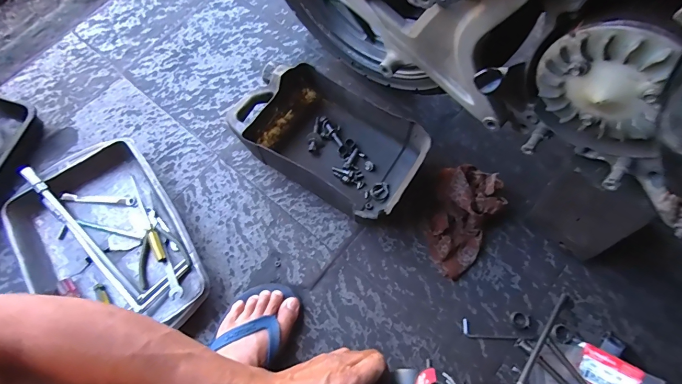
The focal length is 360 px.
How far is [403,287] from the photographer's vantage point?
0.593 metres

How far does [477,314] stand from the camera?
0.575m

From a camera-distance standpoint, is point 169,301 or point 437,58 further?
point 169,301

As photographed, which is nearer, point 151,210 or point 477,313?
point 477,313

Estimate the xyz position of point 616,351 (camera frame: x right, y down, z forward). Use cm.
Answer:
(39.2, 22.6, 51.1)

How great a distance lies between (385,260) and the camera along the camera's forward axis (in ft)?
1.992

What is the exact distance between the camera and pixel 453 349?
0.559 metres

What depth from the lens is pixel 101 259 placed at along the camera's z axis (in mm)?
618

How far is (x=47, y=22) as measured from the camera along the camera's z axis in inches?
32.70

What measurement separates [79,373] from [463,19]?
47.9cm

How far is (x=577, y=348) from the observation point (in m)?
0.539

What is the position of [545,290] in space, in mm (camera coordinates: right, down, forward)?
(332, 160, 582)

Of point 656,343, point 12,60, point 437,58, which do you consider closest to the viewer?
point 437,58

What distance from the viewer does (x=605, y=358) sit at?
0.517 metres

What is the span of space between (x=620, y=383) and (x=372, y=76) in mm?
608

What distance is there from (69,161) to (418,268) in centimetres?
62.8

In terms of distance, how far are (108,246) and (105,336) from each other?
0.379 metres

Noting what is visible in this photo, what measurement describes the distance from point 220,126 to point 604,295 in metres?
0.728

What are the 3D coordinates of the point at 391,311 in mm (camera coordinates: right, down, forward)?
(82, 193, 581)

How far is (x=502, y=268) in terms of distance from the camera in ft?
1.956

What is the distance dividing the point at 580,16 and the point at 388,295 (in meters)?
0.444

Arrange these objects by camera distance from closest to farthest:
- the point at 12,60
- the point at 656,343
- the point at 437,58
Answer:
the point at 437,58 → the point at 656,343 → the point at 12,60

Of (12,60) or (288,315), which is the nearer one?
(288,315)
